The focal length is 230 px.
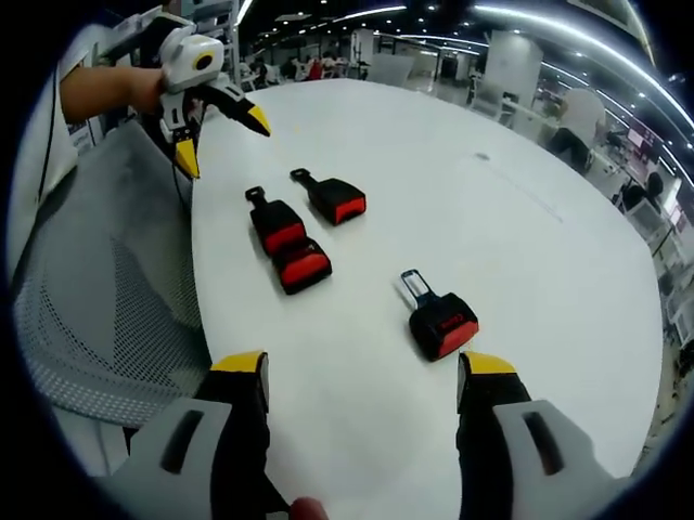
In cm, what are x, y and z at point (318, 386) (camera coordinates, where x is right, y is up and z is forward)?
(-2.9, -10.1, 16.5)

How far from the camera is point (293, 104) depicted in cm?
76.4

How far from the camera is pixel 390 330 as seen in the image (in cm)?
20.0

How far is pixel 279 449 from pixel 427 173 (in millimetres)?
463

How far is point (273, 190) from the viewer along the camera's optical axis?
0.35m

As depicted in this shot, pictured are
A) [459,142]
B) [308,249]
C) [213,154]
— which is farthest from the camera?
[459,142]

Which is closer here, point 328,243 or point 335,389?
point 335,389

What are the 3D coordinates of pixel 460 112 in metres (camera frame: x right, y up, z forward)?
(0.493, 0.690, 0.823)

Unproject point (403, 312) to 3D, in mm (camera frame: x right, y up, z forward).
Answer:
(48, -50, 213)

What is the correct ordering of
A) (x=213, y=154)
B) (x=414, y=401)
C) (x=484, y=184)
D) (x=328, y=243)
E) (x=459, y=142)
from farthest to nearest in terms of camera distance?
(x=459, y=142), (x=213, y=154), (x=484, y=184), (x=328, y=243), (x=414, y=401)

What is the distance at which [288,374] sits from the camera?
170 millimetres

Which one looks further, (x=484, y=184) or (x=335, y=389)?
(x=484, y=184)

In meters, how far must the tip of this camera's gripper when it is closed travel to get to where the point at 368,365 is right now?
0.06

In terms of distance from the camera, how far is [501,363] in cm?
8.3

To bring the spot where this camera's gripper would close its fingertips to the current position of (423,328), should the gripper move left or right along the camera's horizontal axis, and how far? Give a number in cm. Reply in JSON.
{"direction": "right", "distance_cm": 5.4}

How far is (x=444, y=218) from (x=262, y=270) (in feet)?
0.83

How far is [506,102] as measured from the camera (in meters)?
1.71

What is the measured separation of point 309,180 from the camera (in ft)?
1.14

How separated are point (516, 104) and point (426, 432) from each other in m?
3.01

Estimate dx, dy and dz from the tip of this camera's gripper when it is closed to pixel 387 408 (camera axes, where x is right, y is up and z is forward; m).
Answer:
(0.023, -0.055, 0.028)

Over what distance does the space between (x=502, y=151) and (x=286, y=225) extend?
0.75 m

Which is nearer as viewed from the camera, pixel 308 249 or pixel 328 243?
pixel 308 249

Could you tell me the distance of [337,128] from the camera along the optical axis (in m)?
0.56

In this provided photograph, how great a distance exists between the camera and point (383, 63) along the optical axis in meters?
1.60

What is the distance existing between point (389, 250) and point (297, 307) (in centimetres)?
12.3

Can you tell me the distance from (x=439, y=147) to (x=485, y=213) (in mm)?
281

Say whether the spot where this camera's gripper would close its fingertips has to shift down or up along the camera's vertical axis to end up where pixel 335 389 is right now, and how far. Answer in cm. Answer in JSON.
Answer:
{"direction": "down", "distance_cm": 4.1}
